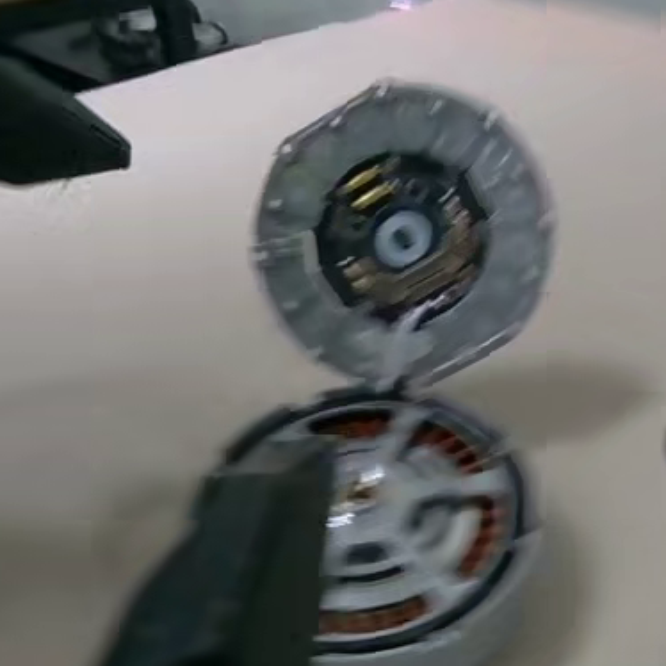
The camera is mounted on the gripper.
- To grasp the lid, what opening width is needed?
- 0.088 meters
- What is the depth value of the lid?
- 0.210 meters
